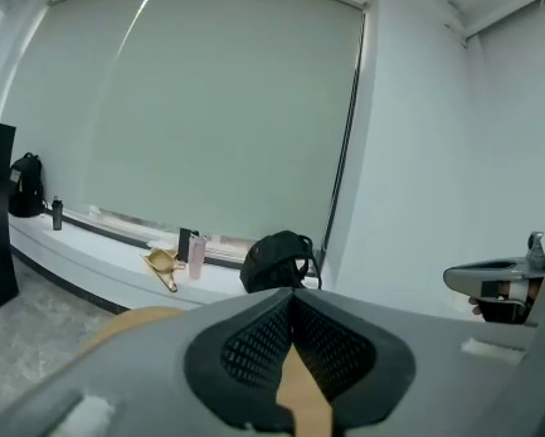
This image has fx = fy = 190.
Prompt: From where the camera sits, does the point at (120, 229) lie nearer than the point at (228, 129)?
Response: No

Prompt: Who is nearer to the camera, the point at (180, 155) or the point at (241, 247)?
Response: The point at (180, 155)

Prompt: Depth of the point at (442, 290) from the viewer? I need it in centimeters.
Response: 110.4 cm

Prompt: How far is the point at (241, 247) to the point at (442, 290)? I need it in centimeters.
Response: 156.6 cm

